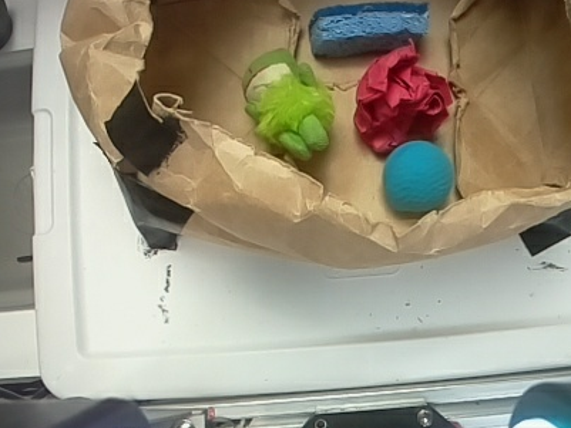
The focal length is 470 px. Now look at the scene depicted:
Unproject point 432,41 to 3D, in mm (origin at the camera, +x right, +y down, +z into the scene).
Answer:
(93, -110, 302)

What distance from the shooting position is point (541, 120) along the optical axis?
0.937 feet

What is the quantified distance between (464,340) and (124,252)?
220mm

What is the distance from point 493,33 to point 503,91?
3.7 centimetres

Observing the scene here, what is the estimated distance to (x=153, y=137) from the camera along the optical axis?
0.186m

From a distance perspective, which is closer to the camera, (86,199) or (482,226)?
(482,226)

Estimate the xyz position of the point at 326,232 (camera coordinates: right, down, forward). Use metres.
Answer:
(0.016, 0.007, 0.180)

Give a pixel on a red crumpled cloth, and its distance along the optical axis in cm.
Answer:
[400,98], 25.9 cm

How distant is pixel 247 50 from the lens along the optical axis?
0.307 meters

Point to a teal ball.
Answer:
[419,175]

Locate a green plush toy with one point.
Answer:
[288, 105]

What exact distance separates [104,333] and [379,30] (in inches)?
9.86

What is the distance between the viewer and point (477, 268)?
280 millimetres

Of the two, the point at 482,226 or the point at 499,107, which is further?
the point at 499,107

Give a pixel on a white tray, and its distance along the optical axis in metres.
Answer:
(356, 312), 0.282 metres

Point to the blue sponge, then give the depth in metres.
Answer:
[368,29], 0.282 metres

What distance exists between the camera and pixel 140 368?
0.289 meters

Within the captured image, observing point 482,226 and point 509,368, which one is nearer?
point 482,226

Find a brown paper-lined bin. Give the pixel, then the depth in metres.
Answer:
(114, 13), 0.209 metres

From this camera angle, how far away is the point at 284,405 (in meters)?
0.275

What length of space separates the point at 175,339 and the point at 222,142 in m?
0.157

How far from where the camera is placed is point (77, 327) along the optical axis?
0.297 metres

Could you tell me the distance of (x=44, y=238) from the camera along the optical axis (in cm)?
31.0
